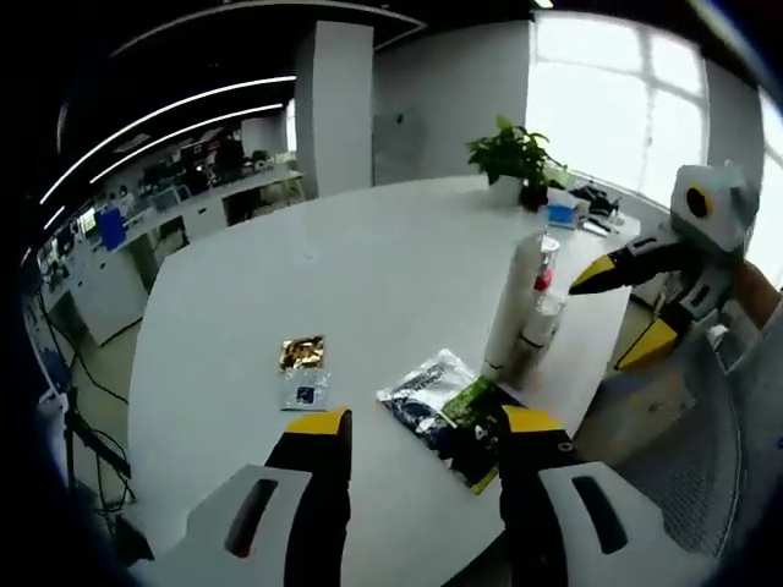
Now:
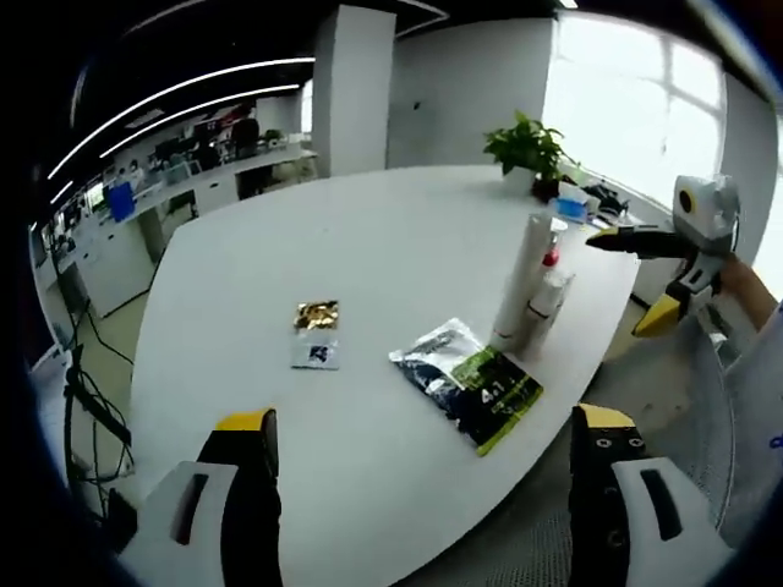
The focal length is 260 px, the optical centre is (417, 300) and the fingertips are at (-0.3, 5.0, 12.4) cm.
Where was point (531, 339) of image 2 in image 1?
[525, 367]
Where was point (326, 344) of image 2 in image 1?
[312, 384]
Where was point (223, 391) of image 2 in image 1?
[216, 434]
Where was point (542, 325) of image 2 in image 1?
[536, 354]
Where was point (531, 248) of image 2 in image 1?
[521, 275]
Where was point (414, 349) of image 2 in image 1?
[403, 385]
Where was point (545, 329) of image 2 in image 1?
[539, 357]
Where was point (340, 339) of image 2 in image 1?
[327, 378]
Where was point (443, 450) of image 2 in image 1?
[436, 491]
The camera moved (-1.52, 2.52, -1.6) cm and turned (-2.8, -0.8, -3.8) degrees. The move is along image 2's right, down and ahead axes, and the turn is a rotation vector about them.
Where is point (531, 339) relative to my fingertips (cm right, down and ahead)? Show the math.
Match in image 1: (525, 367)
Lens distortion: too large to triangulate
Estimated depth ~ 28.0 cm
Right of the camera ~ 13.3 cm
Down from the camera ~ 4.5 cm
From the fingertips = (right, down, depth) - fingertips = (13.3, 4.5, 28.0) - (-0.3, 5.0, 12.4) = (13.6, -0.5, 15.6) cm
Is that point where the fingertips would close? no
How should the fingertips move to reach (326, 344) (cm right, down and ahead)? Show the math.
Match in image 1: (312, 384)
Lens distortion: too large to triangulate
Estimated depth ~ 31.3 cm
Right of the camera ~ -11.6 cm
Down from the camera ~ 5.5 cm
From the fingertips = (right, down, depth) - fingertips = (-11.6, 5.5, 31.3) - (-0.3, 5.0, 12.4) = (-11.3, 0.5, 18.9) cm
Is that point where the fingertips would close? no
